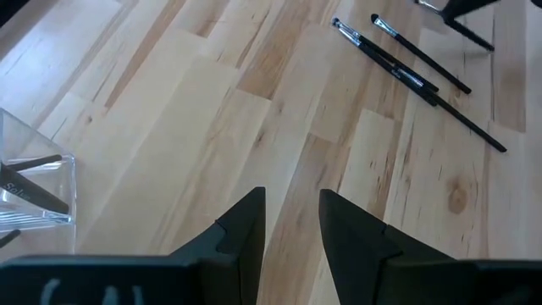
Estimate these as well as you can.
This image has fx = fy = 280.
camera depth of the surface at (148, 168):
9.2 inches.
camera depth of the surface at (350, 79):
11.5 inches.
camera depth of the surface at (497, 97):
12.0 inches.
